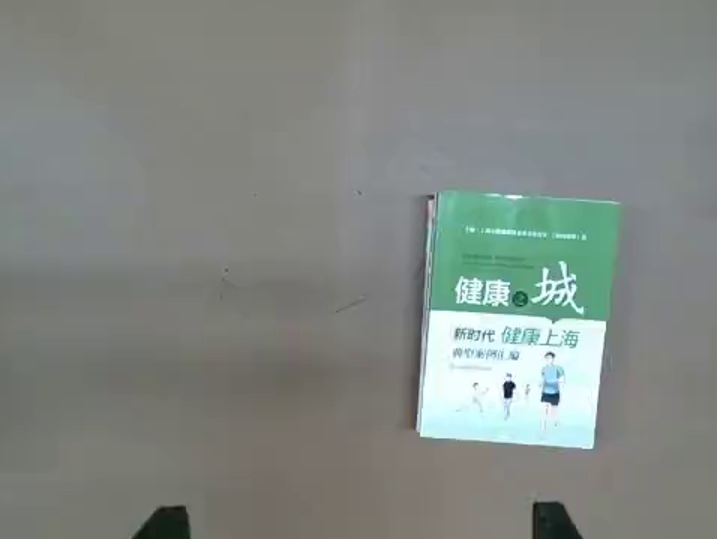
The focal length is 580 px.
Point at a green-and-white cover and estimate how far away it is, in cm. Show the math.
Location: (521, 266)
Opposite edges: (508, 442), (526, 197)
Apparent span = √((526 − 508)² + (442 − 197)²) = 246 px
Physical span ≈ 23.9 cm
Distance from the camera = focal length × physical span ÷ apparent span = 580 × 23.9 ÷ 246 = 56.3 cm
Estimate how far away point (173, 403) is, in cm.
60.3
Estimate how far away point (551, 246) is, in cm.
54.8
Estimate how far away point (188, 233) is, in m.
0.581
